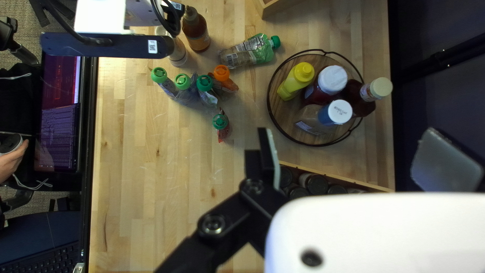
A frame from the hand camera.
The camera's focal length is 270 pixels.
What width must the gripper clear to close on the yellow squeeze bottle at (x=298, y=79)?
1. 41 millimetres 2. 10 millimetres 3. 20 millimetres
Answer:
1.
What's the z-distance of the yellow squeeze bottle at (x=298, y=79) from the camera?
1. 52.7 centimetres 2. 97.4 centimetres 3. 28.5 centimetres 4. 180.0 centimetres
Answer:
1.
